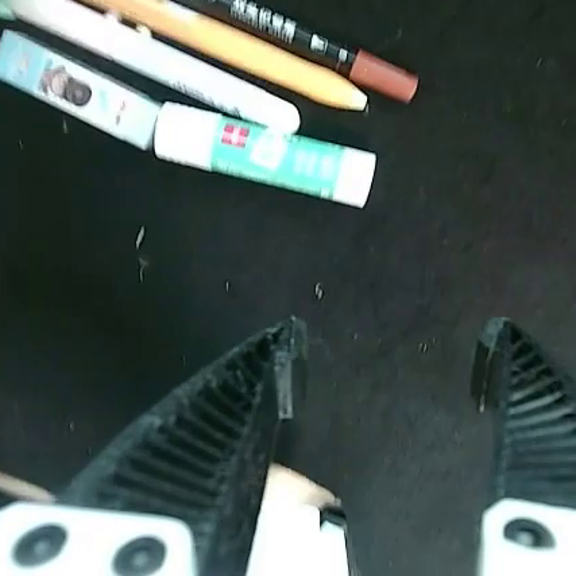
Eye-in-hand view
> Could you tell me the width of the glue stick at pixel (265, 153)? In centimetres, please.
2.0 cm.
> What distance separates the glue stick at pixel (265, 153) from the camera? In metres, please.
0.226 m.
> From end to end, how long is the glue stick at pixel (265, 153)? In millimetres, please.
83 mm.
